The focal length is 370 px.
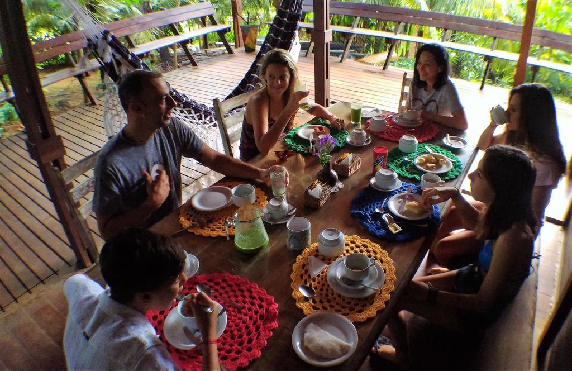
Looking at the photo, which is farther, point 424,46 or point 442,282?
point 424,46

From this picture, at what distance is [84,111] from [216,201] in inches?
162

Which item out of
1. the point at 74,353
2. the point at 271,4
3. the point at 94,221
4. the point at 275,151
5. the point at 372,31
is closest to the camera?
the point at 74,353

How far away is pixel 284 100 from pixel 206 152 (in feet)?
2.21

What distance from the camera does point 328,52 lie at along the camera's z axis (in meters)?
3.47

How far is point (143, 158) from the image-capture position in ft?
5.36

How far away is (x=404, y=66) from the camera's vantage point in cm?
642

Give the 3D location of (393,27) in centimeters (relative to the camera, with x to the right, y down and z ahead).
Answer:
(206, -303, 712)

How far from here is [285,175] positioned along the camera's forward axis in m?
1.56

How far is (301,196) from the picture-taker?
156 cm

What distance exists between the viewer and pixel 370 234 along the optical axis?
1.34 metres

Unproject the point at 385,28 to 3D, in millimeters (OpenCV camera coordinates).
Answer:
(1849, -2932, 6910)

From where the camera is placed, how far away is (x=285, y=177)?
156 cm

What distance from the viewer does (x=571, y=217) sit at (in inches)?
86.7

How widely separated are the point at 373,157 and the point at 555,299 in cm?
123

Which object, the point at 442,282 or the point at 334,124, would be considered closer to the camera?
the point at 442,282

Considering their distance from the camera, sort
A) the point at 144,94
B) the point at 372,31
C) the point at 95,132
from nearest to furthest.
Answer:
the point at 144,94 < the point at 95,132 < the point at 372,31

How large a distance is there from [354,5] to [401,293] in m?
5.30

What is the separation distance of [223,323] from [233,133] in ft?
5.12

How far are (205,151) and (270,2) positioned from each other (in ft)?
21.2

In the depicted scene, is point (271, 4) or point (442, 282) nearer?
point (442, 282)

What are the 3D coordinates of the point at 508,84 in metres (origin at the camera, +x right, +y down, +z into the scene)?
(3.64, -1.65, 6.08)

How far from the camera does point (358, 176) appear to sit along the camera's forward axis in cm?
170
